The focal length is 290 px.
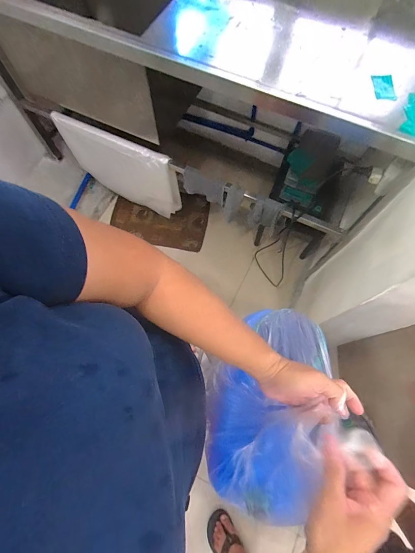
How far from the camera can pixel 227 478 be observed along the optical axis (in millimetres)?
451

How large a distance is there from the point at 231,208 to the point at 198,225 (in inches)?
16.96

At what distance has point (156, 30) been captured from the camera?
734mm

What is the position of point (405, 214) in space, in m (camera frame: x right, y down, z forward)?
(0.460, -0.144, 0.672)

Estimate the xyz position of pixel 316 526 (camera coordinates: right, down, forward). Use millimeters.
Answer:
(113, 259, 300)

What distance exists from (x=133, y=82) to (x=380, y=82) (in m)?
0.659

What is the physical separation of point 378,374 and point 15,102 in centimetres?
172.7

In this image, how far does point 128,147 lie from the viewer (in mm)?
1100

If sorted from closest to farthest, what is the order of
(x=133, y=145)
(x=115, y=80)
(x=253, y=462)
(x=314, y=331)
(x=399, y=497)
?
(x=399, y=497), (x=253, y=462), (x=314, y=331), (x=115, y=80), (x=133, y=145)

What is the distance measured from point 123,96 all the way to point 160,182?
1.027 feet

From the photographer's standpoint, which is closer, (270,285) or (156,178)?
(156,178)

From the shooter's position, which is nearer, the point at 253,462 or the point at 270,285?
the point at 253,462

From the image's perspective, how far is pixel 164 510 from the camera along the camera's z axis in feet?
0.675

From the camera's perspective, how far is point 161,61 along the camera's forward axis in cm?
68.7

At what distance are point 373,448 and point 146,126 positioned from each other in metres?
1.219

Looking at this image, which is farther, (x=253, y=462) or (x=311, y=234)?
(x=311, y=234)

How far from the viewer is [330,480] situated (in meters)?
0.316

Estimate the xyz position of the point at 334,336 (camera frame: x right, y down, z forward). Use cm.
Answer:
(41.0, 19.5, 93.4)

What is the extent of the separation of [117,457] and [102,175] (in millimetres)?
1393

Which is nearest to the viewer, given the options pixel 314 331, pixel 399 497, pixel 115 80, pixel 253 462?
pixel 399 497

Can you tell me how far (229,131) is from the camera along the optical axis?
1.537m

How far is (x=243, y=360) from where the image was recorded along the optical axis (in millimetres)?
383

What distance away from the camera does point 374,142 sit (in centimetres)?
127.8
